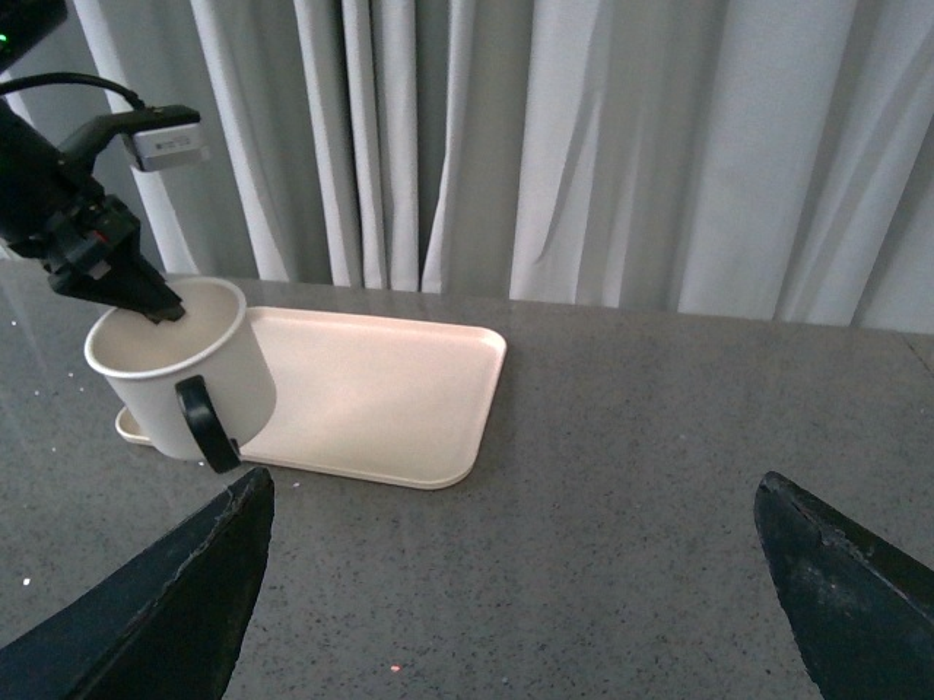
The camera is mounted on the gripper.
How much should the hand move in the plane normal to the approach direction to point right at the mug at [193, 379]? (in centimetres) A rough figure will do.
left by 16, down by 10

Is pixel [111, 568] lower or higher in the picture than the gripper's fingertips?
lower

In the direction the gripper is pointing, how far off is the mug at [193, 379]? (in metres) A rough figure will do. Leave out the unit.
0.20

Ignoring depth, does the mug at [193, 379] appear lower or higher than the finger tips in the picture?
higher

